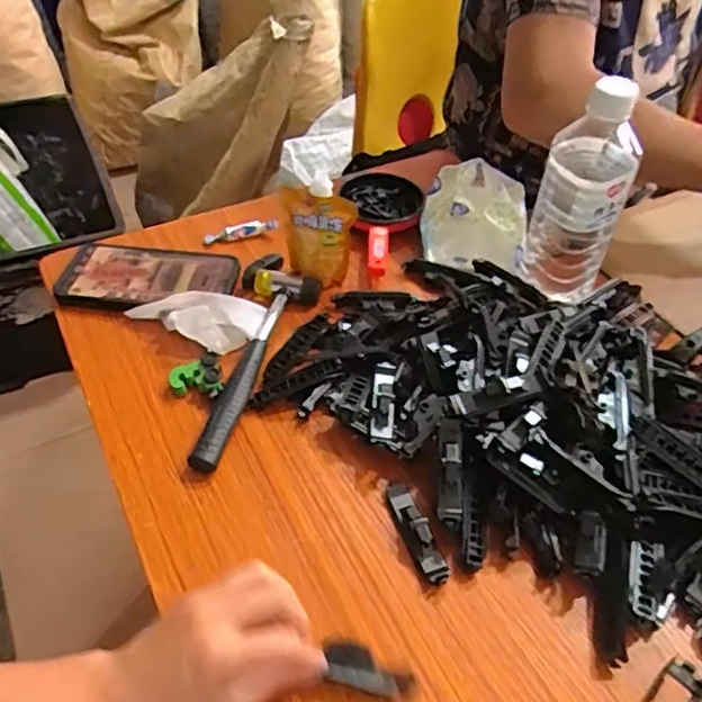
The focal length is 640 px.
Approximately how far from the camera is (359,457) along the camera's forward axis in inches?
19.45

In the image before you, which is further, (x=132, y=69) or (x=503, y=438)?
(x=132, y=69)

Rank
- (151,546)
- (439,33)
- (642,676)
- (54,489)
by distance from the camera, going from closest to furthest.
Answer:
(642,676), (151,546), (439,33), (54,489)

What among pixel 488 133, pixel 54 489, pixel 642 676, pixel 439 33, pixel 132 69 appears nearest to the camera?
pixel 642 676

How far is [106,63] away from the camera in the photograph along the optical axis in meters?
1.904

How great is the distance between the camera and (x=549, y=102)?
0.635 meters

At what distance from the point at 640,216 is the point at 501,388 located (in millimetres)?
411

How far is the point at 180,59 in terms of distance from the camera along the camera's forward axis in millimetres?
1895

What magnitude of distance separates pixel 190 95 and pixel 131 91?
0.554 meters

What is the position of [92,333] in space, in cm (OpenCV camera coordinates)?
(-23.7, -1.6, 58.7)

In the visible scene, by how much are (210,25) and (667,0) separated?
1609 millimetres

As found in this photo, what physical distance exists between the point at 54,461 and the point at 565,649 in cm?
112.7

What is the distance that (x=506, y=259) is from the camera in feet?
2.087

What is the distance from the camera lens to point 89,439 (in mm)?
1294

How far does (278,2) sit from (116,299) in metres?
1.516

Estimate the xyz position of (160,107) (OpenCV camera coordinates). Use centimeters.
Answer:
(-45.7, -58.3, 153.5)

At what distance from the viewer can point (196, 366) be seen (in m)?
0.535

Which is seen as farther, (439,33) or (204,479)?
(439,33)

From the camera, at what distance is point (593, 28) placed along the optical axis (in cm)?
60.9

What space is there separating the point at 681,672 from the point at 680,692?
0.013 metres

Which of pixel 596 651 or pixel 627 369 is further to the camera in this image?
pixel 627 369

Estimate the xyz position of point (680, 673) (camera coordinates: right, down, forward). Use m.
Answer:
(0.201, 0.197, 0.391)

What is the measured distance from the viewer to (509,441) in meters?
0.445
